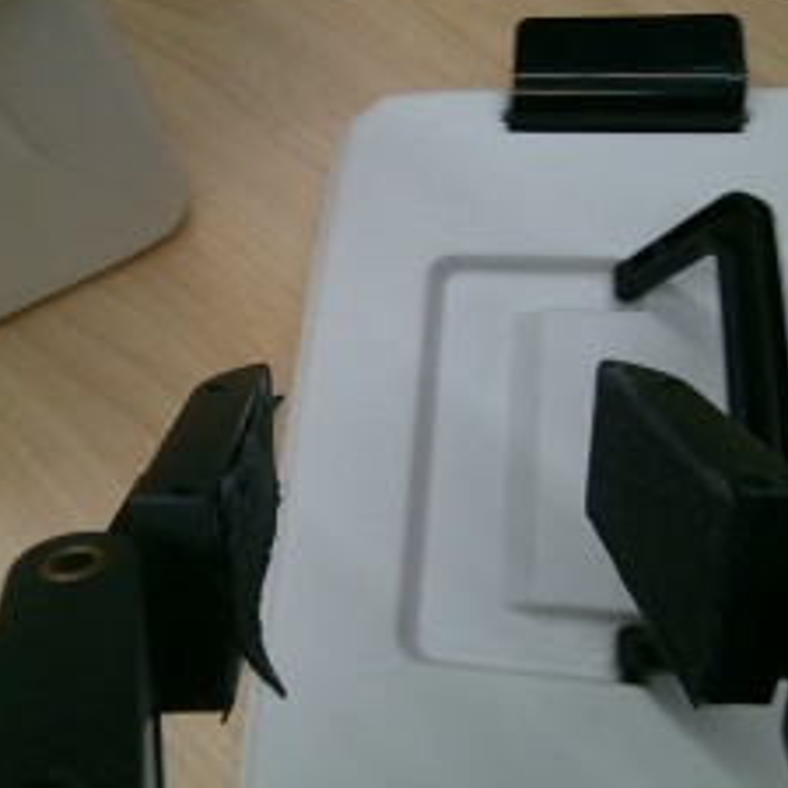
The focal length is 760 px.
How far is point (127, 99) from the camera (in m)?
0.21
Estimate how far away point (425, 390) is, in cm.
21.2
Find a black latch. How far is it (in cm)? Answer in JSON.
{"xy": [628, 68], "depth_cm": 22.6}
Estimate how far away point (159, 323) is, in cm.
25.5
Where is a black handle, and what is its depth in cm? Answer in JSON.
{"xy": [726, 306], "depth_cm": 16.8}
